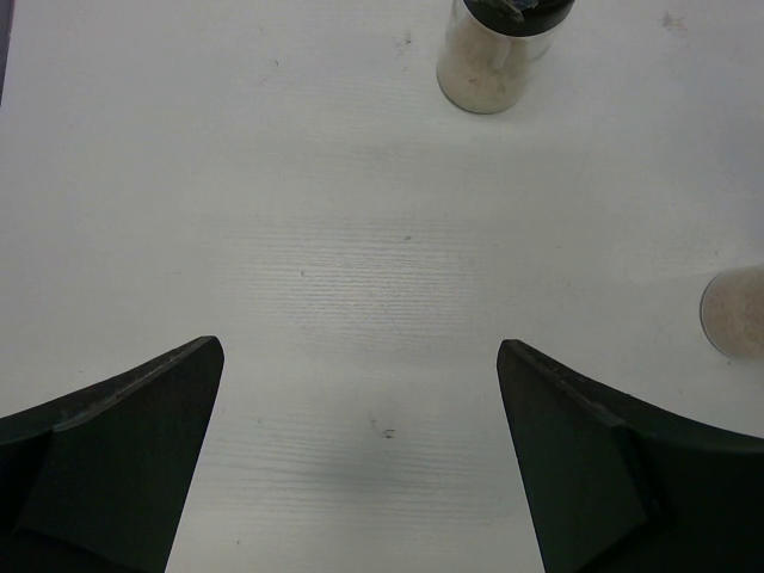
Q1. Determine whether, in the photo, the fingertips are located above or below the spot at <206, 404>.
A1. above

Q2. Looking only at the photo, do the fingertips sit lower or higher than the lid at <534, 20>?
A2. lower

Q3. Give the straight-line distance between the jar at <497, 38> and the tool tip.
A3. 193 mm

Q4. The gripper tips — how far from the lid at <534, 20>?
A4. 192 mm

